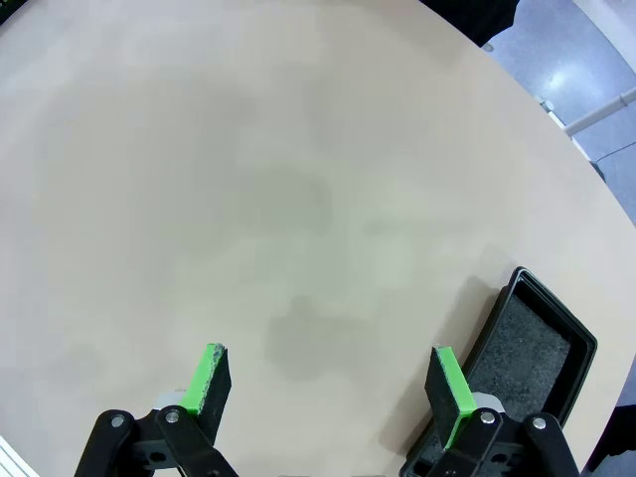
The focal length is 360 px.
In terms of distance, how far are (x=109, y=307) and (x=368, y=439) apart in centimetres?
21.6

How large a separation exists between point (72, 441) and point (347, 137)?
333mm

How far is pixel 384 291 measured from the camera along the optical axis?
10.37 inches

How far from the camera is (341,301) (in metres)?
0.257

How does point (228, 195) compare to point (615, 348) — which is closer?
point (228, 195)

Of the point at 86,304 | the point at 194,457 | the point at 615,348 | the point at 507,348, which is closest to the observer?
the point at 194,457

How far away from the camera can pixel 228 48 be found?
0.274 m

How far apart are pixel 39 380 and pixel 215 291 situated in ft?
0.557

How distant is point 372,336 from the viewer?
10.11 inches

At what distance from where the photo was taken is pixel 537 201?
30.3 cm

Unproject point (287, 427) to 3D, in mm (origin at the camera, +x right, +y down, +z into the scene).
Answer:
(-23, 131, 236)

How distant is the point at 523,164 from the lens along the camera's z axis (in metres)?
0.307

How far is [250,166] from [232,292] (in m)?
0.094

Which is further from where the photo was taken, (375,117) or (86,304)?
(375,117)

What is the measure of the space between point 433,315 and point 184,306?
0.613 ft

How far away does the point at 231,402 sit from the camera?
233 mm

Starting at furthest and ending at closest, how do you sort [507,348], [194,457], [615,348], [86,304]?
[615,348] > [507,348] > [86,304] > [194,457]

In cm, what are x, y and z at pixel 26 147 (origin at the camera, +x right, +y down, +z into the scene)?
(-25.7, -8.7, 23.0)

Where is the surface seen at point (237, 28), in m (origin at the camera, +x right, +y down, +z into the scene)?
(-0.075, -0.198, 0.278)

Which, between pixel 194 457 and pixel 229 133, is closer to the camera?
pixel 194 457

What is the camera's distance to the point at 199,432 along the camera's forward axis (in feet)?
0.268

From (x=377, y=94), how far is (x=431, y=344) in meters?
0.212

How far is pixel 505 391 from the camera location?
0.843ft
